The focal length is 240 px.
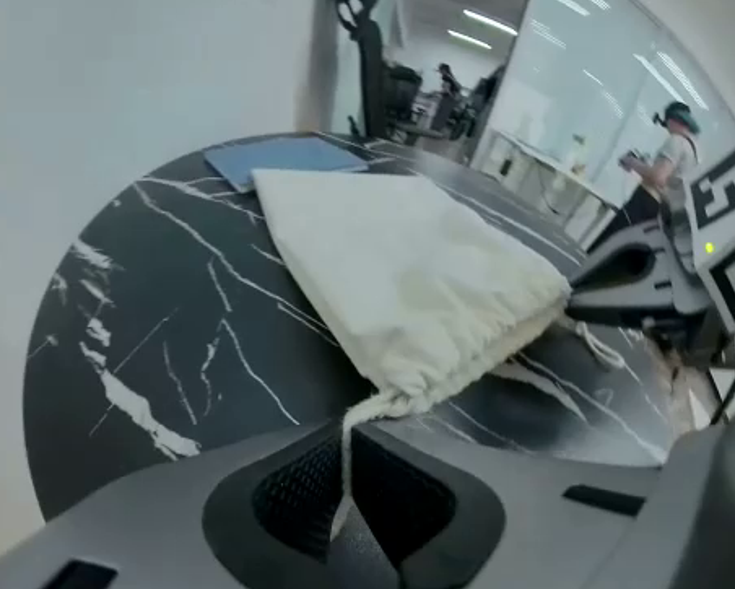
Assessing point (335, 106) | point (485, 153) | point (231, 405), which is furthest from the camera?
point (485, 153)

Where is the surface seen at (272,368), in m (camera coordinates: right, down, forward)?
(-0.055, 0.044, 0.133)

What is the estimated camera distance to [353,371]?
0.144 m

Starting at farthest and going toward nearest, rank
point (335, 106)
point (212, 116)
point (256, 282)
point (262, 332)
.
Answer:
point (335, 106), point (212, 116), point (256, 282), point (262, 332)

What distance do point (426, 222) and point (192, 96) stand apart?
40.4 centimetres

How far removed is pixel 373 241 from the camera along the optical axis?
21.0 cm

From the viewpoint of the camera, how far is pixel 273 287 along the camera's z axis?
173mm

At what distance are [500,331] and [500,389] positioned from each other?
0.142 feet

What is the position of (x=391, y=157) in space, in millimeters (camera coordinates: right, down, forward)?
(51, -276, 457)

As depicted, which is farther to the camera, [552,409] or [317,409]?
[552,409]

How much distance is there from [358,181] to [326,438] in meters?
0.274

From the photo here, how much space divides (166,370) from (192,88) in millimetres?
419

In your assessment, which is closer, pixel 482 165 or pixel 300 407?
pixel 300 407

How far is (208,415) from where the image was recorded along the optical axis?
105 millimetres

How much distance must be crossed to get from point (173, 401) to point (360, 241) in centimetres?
17.7

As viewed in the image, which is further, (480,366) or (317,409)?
(480,366)

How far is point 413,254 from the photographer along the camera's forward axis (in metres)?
0.207

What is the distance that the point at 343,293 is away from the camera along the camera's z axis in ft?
0.531

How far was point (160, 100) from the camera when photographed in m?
0.210

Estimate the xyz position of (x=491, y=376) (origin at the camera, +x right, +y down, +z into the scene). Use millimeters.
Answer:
(92, 60, 167)

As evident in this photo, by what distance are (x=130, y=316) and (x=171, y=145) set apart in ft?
1.004

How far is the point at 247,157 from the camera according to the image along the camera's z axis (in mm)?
306

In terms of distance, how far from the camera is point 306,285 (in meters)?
0.168
